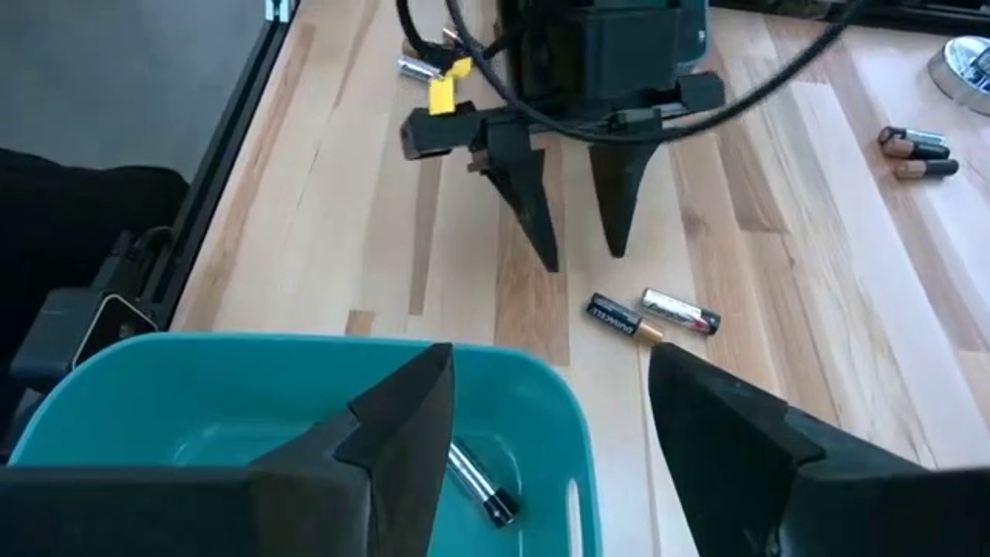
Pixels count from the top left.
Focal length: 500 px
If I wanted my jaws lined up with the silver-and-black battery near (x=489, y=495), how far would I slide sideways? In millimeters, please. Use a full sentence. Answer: Lining my fingers up with the silver-and-black battery near (x=489, y=495) takes a sideways move of 18 mm left.
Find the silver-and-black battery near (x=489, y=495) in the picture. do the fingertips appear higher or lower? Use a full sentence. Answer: The fingertips are higher in the picture.
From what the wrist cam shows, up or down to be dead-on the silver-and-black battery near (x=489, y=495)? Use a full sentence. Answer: Seen from the hand camera, aiming at the silver-and-black battery near (x=489, y=495) calls for a shift down.
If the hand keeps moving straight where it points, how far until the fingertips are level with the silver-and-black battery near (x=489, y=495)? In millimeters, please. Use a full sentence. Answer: The forward distance from the fingertips along the gripper's pointing direction to the silver-and-black battery near (x=489, y=495) is 96 mm.
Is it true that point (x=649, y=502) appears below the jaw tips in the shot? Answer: Yes.
